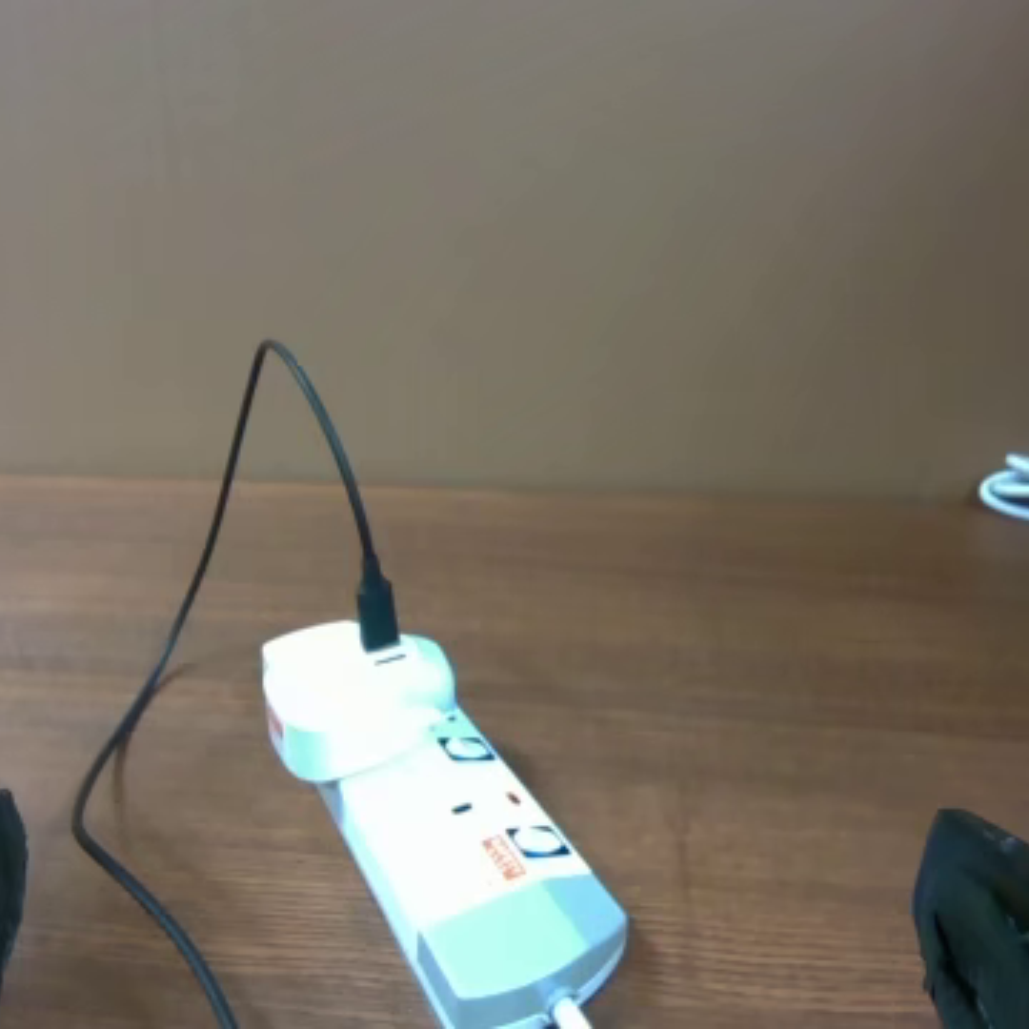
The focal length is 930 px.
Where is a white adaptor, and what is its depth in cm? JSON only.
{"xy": [501, 913], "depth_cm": 28.5}
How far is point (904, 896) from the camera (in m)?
0.323
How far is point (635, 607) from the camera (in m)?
0.500
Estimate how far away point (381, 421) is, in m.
0.631
